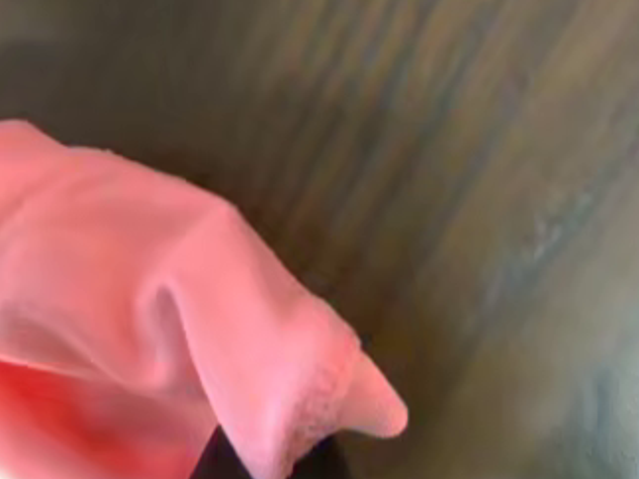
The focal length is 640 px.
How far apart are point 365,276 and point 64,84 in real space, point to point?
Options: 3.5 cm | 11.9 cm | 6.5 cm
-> 6.5 cm
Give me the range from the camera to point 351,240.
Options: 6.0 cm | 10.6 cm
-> 10.6 cm
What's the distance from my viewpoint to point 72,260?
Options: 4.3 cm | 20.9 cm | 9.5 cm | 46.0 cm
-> 9.5 cm
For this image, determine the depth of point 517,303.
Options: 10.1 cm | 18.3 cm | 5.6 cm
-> 10.1 cm
